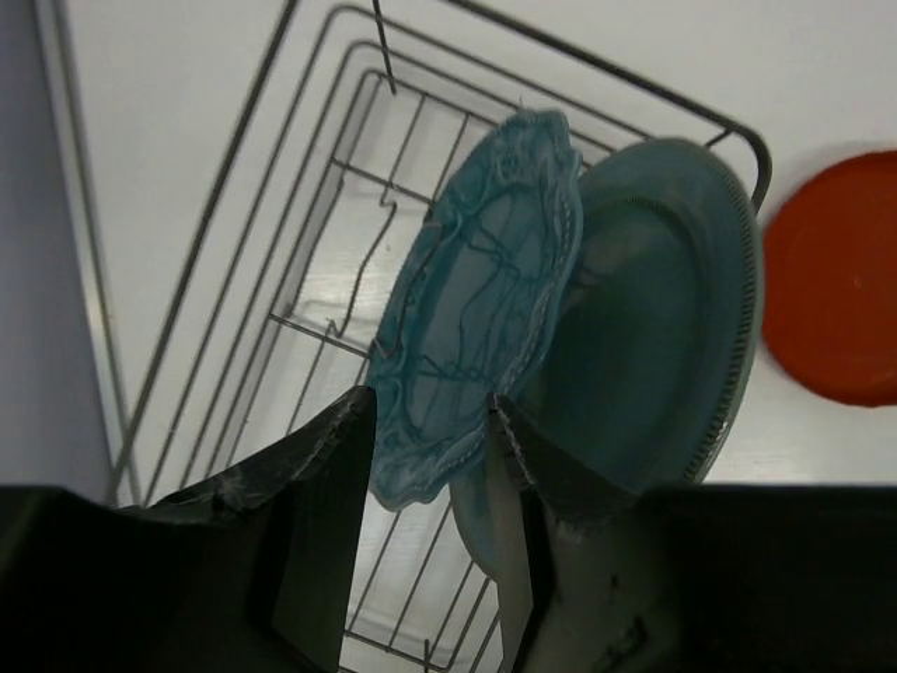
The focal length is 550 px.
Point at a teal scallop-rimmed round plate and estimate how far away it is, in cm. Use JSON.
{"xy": [484, 251], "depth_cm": 29.7}
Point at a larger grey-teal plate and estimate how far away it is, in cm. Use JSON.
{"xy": [637, 389], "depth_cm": 22.3}
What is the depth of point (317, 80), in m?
0.366
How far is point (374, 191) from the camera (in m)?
0.375
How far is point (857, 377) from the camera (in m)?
0.388
